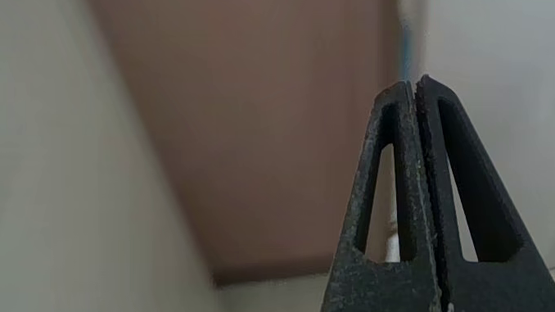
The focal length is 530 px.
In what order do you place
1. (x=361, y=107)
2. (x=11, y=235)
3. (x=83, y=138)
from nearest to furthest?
(x=11, y=235), (x=83, y=138), (x=361, y=107)

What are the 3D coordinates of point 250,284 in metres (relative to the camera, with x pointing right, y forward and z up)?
(-0.042, 0.960, -0.221)

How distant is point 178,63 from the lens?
0.679 meters

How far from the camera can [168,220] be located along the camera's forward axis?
68.8 cm

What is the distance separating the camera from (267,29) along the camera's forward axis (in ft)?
2.091

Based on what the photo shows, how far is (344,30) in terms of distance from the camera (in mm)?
638

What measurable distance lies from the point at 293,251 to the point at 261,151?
274 millimetres

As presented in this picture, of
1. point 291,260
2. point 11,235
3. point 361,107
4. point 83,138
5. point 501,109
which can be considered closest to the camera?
point 11,235

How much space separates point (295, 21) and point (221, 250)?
19.93 inches

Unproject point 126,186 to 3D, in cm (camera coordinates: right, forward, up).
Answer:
(-14.6, 56.2, -2.9)

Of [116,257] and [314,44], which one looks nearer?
[116,257]

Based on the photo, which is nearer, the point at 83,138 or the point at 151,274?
the point at 83,138

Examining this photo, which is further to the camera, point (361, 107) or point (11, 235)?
point (361, 107)

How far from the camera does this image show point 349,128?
76.4 cm

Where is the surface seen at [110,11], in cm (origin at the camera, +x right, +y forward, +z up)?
(-18.4, 62.4, 16.3)

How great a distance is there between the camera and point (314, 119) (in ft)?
2.455

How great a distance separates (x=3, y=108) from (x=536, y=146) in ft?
1.926

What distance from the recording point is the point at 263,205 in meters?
0.899

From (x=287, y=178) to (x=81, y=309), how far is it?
44.9 centimetres

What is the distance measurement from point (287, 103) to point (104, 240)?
320 mm

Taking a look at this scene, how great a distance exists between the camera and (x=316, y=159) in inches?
31.95

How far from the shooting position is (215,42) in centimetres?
65.4

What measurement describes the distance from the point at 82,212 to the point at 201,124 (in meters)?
0.320
